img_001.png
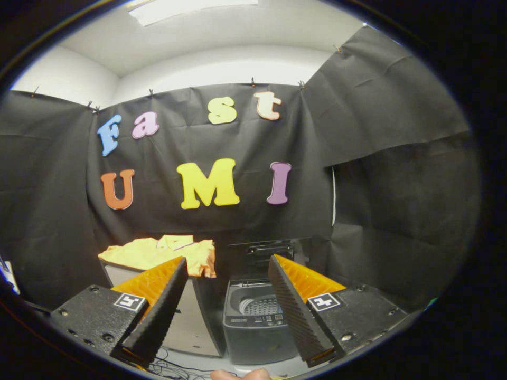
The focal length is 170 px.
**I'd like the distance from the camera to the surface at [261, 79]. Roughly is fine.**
1.09 m

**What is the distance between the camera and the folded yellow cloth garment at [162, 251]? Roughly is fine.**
0.51 m

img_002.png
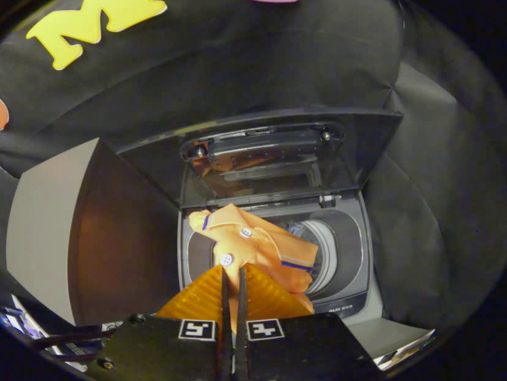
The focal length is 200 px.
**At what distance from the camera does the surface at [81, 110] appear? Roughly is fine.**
0.40 m

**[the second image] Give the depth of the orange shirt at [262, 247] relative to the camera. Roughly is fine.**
0.15 m

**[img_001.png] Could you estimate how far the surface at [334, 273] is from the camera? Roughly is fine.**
0.91 m

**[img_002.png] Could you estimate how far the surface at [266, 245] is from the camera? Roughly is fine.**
0.16 m

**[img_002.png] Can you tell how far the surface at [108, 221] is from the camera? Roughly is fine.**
0.22 m

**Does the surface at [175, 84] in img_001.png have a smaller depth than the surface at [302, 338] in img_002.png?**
No

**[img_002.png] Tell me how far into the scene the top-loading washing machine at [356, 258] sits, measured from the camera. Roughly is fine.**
0.33 m

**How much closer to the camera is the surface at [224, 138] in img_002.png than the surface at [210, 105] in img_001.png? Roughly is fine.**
0.81 m

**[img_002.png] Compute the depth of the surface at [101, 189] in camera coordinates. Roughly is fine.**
0.22 m

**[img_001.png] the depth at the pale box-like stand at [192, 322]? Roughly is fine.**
0.41 m

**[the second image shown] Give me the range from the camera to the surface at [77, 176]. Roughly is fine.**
0.19 m

